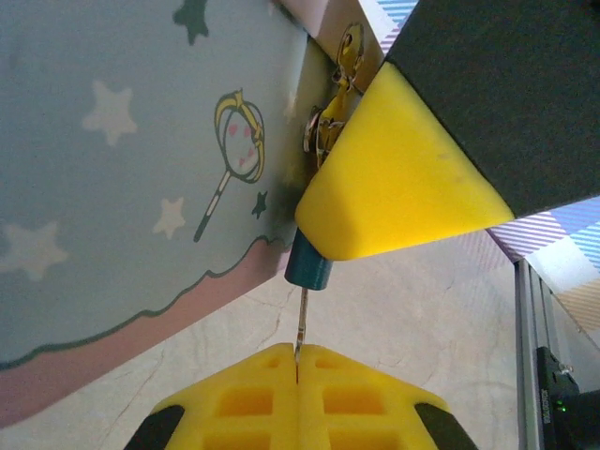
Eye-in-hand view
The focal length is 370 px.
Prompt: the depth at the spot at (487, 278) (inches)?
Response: 18.5 inches

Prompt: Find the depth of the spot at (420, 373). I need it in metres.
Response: 0.282 metres

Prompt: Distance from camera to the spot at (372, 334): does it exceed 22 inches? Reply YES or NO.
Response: NO

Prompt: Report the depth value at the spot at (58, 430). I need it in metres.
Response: 0.131 metres

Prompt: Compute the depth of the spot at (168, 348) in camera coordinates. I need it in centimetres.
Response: 17.1 centimetres

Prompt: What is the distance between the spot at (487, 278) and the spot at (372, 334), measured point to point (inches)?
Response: 10.9 inches

